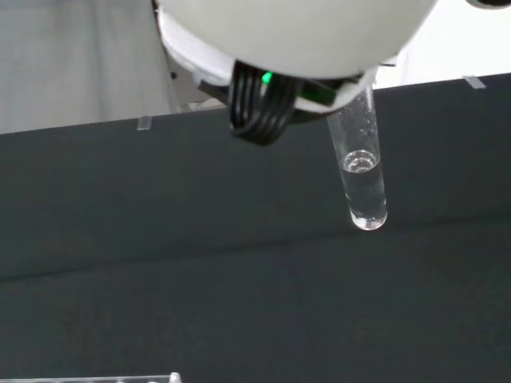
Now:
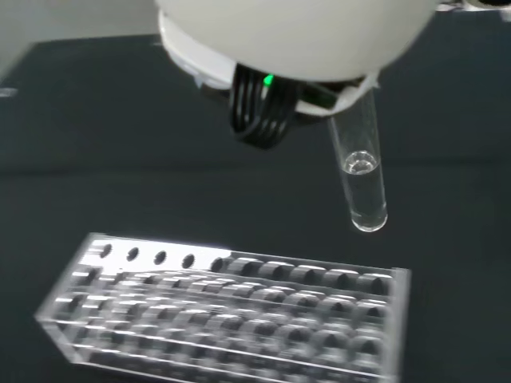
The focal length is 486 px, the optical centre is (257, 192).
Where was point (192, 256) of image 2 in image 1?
out of view
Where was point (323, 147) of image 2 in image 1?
[137, 242]
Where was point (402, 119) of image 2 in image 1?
[212, 207]
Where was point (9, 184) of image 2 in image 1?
out of view
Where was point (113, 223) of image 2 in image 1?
out of view
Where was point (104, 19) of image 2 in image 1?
out of view
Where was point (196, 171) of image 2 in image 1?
[1, 284]
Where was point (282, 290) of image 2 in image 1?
out of view
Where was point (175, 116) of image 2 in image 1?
out of view
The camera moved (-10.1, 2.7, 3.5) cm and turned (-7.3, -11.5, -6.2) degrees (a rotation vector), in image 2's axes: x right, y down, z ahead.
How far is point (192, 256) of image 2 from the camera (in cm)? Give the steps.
In image 1: out of view, so can't triangulate
Estimated depth: about 45.9 cm
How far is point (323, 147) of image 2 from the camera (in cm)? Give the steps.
In image 1: (137, 242)
Lens distortion: small
Corrected for the turn = (137, 242) rotated by (7.3, 11.5, 6.2) degrees = (236, 172)
Parallax in x = 236 - 323 = -87 px
Pixels from centre = 236 - 257 = -21 px
Depth = (focal length * move right - pixels from centre * move ahead) / parallax = (486 * (-10.1) - (-21) * 3.5) / (-87) = (-4908.6 - (-73.5)) / (-87) = -4835.1 / (-87) = 55.6 cm
